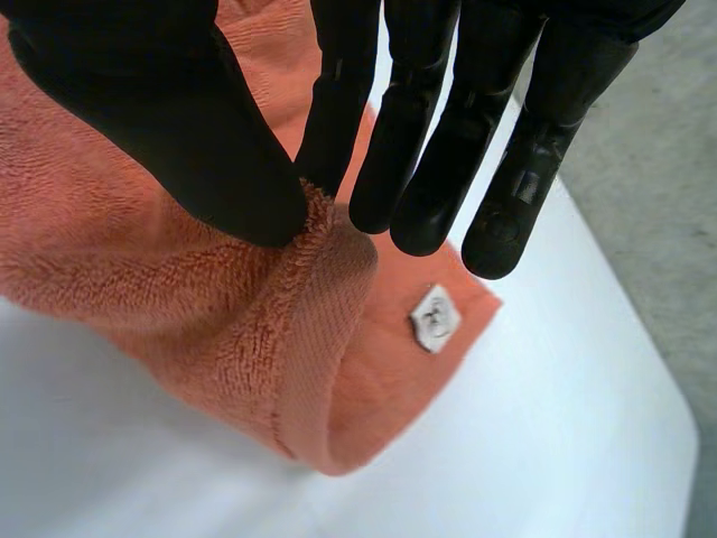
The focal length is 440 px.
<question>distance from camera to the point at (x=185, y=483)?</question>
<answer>7 inches</answer>
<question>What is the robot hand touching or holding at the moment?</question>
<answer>The black hand appears to be pinching the edge of an orange towel-like cloth between its thumb and a finger.</answer>
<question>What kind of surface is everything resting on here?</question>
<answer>It's resting on a smooth white surface, like a tabletop.</answer>
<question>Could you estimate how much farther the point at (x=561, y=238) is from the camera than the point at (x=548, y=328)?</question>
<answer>4 inches</answer>
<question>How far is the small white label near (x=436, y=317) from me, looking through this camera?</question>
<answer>12 inches</answer>
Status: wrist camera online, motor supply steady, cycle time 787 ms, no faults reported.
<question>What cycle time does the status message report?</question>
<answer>787 ms</answer>
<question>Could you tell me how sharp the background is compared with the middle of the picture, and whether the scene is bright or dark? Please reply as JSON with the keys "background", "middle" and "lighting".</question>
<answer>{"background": "blurry", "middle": "fairly sharp", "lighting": "bright"}</answer>
